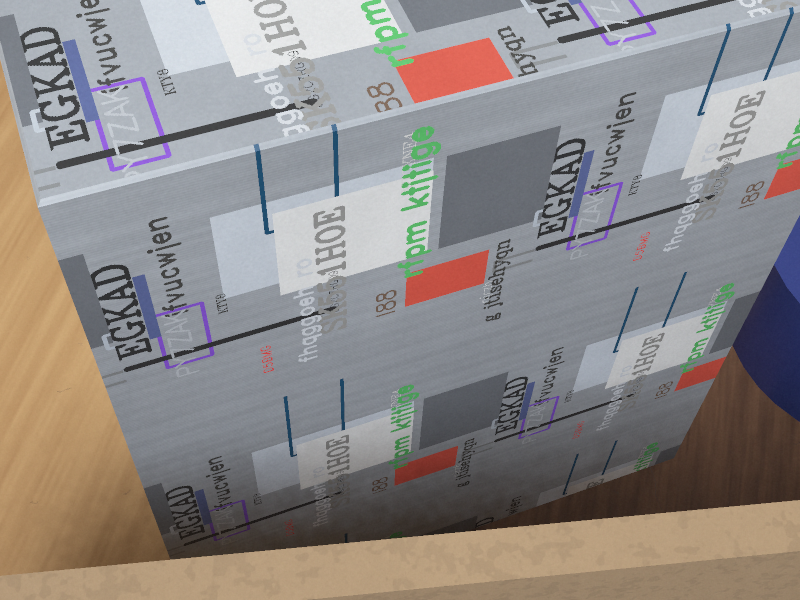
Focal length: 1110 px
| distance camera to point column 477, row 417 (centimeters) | 28.4 |
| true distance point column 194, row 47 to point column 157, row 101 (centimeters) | 1.4 |
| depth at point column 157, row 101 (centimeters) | 18.0 |
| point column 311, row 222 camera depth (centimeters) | 19.5 |
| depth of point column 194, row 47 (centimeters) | 18.7 |
